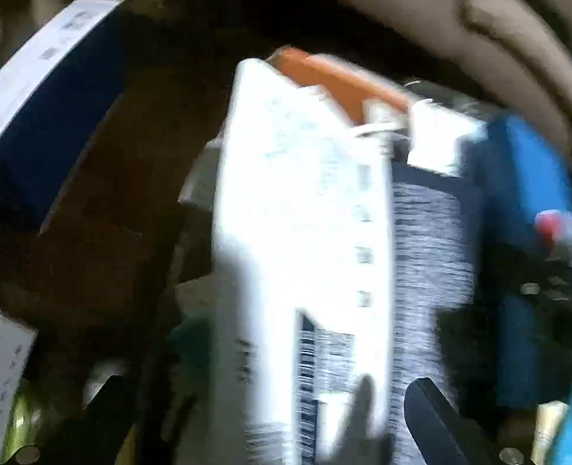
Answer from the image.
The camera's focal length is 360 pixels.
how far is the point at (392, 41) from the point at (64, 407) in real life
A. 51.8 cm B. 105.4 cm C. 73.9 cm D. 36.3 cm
B.
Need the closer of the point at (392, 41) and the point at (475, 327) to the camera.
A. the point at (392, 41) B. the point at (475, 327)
B.
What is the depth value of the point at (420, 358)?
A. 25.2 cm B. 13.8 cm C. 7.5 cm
B.
